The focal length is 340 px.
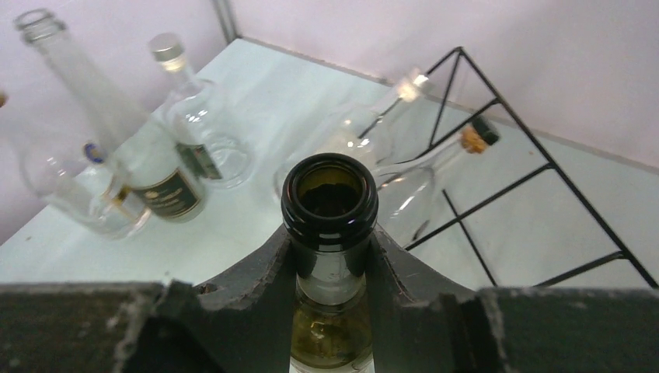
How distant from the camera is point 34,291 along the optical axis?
3.5 centimetres

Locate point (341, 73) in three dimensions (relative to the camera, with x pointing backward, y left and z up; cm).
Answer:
(-67.7, -1.8, 23.0)

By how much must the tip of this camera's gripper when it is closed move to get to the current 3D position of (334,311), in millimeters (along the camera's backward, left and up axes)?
(1, -2, -38)

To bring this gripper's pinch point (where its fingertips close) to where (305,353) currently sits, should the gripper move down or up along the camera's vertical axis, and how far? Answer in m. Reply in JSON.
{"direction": "down", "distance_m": 0.062}

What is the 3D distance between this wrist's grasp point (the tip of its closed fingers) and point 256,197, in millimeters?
389

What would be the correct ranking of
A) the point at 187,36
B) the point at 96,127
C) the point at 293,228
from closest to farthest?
the point at 293,228, the point at 96,127, the point at 187,36

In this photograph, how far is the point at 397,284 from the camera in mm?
78

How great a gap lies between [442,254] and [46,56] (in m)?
0.480

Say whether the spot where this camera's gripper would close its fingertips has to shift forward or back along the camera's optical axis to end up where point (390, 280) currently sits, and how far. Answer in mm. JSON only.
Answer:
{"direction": "back", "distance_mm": 67}

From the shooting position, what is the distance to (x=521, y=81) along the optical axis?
534mm

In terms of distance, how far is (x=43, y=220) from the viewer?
1.680 ft

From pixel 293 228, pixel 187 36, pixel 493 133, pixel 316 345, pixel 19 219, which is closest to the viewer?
pixel 293 228

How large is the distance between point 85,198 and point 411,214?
0.391 metres

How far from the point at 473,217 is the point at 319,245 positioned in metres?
0.437

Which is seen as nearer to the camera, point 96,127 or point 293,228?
point 293,228

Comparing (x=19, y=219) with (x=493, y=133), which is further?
(x=19, y=219)

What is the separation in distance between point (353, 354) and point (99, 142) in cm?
37.0

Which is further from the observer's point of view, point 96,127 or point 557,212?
point 557,212

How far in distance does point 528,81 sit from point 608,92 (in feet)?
0.351

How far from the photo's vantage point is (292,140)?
0.582m

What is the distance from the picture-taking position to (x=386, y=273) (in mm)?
87

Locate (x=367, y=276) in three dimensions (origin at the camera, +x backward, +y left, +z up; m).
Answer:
(-0.135, -0.014, -0.036)

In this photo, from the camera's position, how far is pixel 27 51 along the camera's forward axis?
471mm

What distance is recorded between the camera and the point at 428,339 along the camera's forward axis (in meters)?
0.050

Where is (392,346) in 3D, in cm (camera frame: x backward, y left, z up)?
(-7.8, -1.4, -3.7)

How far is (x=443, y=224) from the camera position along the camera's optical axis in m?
0.483
